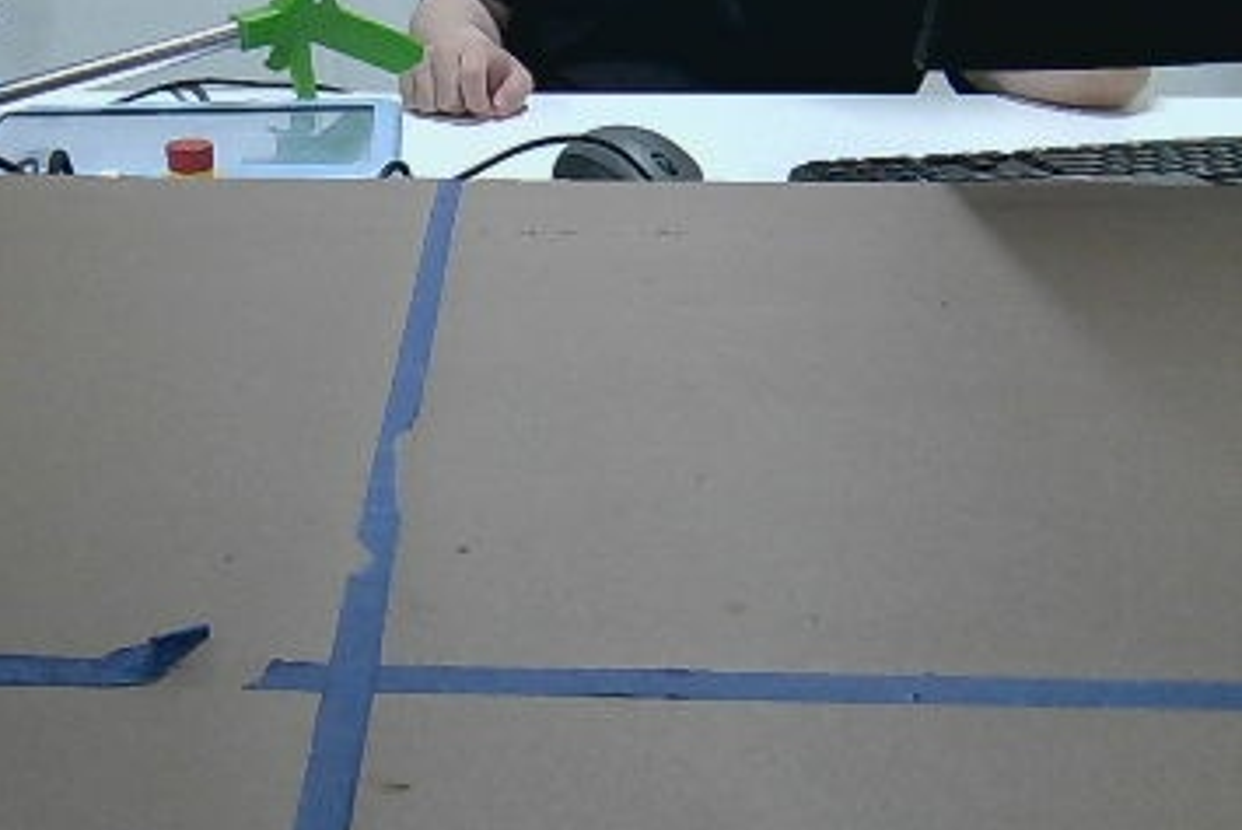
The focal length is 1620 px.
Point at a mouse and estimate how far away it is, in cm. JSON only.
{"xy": [614, 155], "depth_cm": 103.5}
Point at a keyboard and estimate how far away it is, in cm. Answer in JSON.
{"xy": [1233, 159], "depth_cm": 106.5}
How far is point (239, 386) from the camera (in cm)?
47.8
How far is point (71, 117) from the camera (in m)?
1.110
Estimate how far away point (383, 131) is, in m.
1.076
